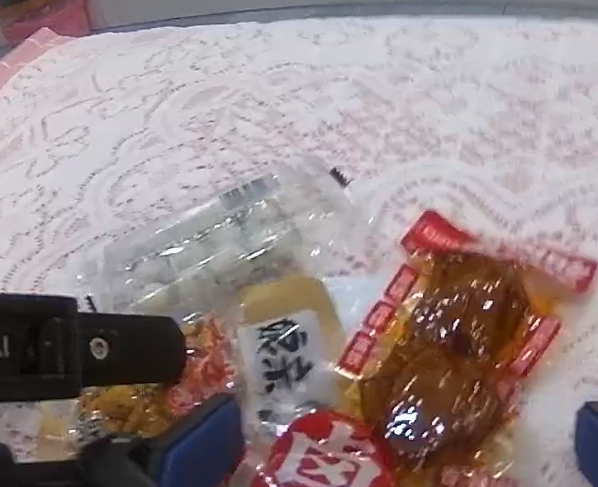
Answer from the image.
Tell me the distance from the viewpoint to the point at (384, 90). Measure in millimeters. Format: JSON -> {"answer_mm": 325}
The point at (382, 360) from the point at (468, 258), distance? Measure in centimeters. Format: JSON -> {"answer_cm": 5}
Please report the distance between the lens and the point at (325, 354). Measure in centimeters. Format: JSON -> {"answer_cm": 18}
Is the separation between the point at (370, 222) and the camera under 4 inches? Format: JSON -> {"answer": false}
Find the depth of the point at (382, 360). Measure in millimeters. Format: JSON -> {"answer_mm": 168}
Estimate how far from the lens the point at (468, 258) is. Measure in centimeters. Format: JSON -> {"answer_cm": 19}
